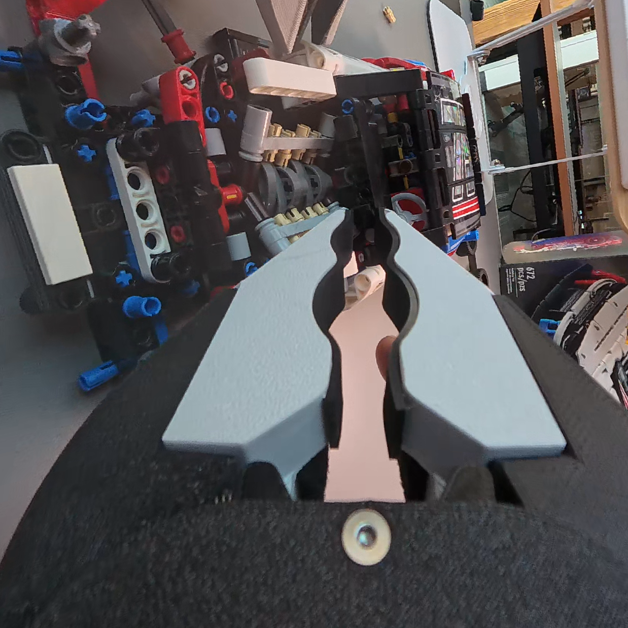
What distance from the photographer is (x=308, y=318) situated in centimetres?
8.9

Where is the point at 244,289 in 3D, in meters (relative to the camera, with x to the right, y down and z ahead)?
(-0.015, -0.007, 0.098)

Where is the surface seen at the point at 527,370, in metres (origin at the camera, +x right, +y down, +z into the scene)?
(0.040, 0.010, 0.074)

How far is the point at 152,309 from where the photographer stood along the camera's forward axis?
0.112 metres

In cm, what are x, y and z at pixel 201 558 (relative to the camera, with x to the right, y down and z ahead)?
(-1.2, 2.7, 5.5)

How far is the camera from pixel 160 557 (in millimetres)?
56

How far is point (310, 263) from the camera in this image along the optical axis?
0.344ft

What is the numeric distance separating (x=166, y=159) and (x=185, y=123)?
0.037ft

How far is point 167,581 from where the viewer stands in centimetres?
5.4

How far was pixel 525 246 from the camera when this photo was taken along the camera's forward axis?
54.7 cm

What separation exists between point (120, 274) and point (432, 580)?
97 millimetres

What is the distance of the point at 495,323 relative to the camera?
83 millimetres

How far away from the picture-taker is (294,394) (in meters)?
0.075

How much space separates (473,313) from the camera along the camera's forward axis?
8.6 cm
